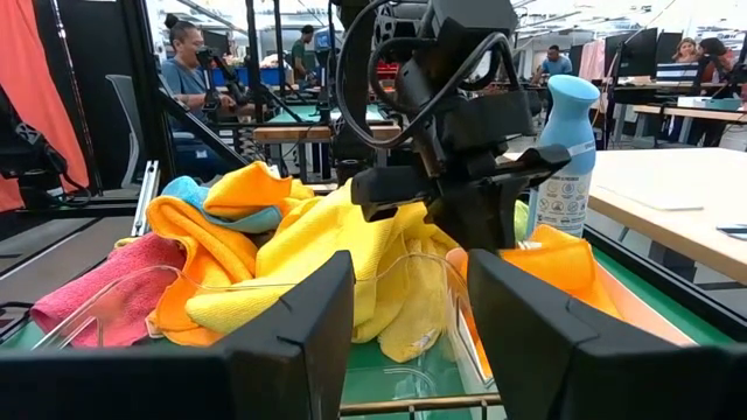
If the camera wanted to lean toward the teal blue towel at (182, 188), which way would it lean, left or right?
left
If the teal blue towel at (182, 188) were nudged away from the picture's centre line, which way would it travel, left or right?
left
